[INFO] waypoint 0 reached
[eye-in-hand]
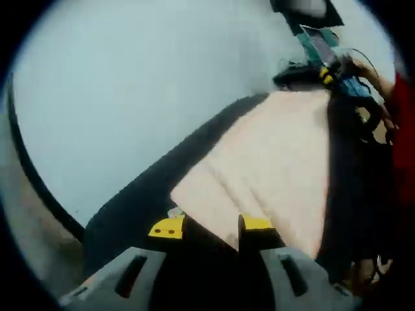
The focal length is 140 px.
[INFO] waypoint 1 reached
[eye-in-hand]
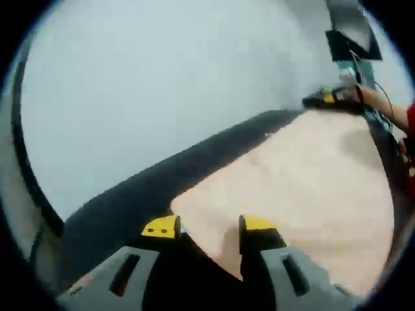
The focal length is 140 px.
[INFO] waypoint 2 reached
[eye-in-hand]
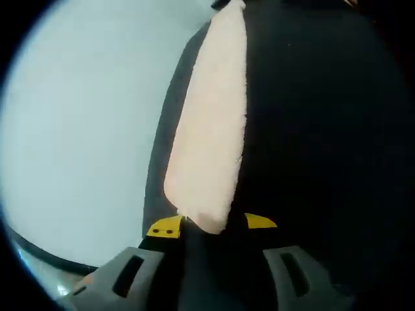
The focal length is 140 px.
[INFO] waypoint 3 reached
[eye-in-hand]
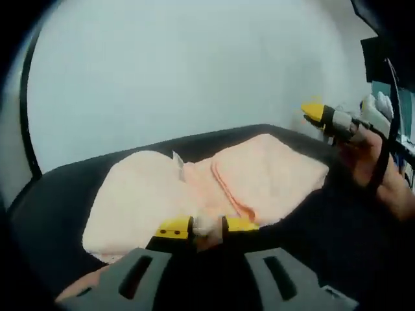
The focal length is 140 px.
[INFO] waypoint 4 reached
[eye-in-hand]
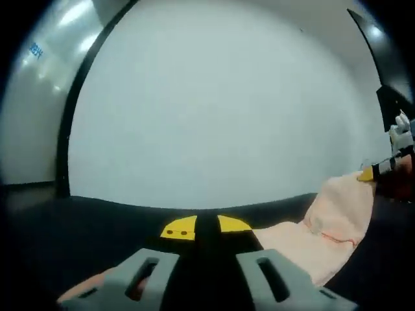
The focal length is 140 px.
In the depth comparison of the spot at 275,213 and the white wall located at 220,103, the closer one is the spot at 275,213.
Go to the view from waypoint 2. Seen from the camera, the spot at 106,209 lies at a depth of 37.8cm.
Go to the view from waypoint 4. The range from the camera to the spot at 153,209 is 43.0cm.
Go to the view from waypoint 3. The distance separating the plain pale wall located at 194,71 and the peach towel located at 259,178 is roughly 44.4cm.
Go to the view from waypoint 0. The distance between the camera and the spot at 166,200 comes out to 32.7cm.
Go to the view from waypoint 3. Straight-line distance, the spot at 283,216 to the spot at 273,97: 63.5cm.
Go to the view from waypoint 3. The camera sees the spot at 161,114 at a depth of 46.3cm.
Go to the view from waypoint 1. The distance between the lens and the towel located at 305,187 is 16.8cm.
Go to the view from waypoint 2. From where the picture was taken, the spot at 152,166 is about 44.9cm away.
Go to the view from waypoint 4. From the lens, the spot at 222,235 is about 7.8cm away.
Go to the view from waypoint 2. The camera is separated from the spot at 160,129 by 44.8cm.
